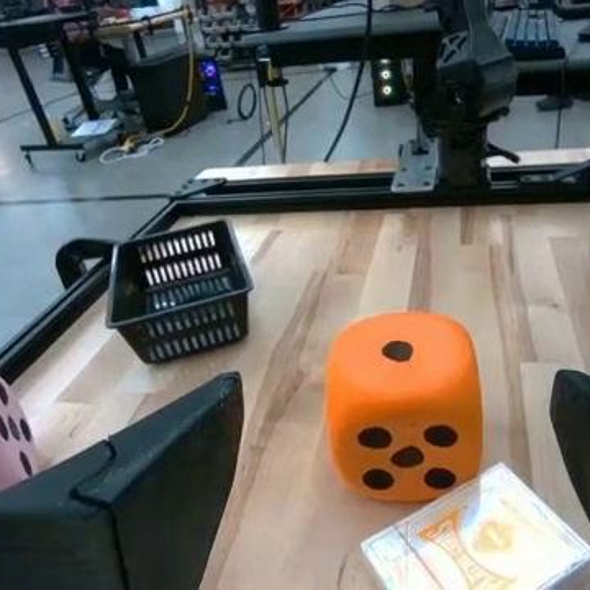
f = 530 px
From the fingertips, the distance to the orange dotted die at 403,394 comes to 154 millimeters.
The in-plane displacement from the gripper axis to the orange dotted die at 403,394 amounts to 15 millimeters to the right and 77 millimeters down.
